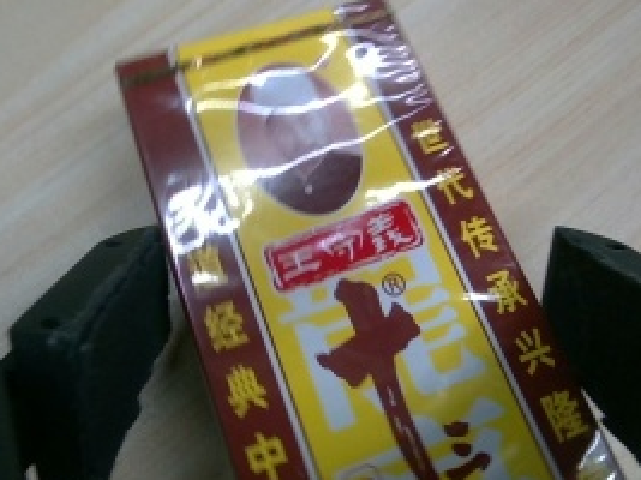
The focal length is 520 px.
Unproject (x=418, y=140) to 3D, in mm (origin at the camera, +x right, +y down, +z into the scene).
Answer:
(19, -19, 99)

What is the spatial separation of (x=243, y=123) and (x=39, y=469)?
0.210 feet

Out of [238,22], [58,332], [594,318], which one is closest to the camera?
[58,332]

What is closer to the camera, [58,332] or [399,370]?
[58,332]

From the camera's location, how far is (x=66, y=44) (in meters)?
0.128

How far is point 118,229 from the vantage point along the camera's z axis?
0.375ft

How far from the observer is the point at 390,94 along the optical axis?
10.2cm

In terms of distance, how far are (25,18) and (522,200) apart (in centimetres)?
13.3

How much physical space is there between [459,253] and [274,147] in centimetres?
3.9

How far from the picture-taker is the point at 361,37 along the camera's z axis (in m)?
0.106

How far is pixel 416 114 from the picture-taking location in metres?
0.101

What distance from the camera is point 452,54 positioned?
0.136m

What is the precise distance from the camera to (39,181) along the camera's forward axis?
11.6 centimetres

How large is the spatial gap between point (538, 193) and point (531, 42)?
0.146ft

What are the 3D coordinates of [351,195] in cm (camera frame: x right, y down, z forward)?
(0.6, -0.8, 9.5)

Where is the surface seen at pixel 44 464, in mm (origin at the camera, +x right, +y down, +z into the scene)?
(-34, 28, 63)

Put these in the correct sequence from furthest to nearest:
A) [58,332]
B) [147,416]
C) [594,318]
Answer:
[147,416] > [594,318] > [58,332]

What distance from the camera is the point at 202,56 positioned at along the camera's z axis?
102 mm

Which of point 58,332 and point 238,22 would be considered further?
point 238,22

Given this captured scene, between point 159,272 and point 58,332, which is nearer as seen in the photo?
point 58,332

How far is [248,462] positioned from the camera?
7.9cm
